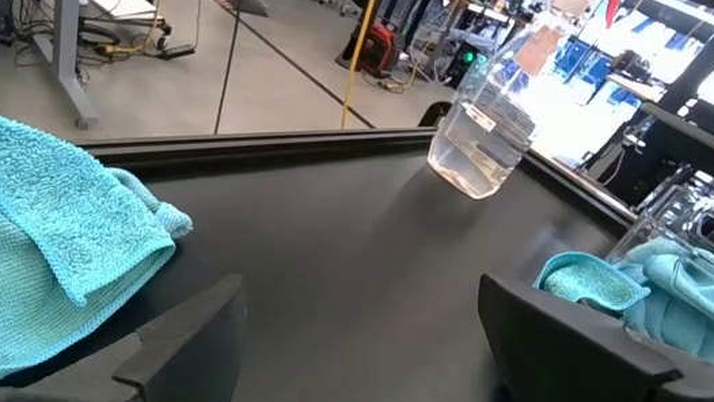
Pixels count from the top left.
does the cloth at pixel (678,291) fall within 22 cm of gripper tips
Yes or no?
no

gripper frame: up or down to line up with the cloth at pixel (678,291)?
down

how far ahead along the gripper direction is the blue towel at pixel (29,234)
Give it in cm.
approximately 8.9 cm

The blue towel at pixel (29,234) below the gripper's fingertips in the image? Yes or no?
no

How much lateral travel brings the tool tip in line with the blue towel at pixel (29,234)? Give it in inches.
left 5.7 in

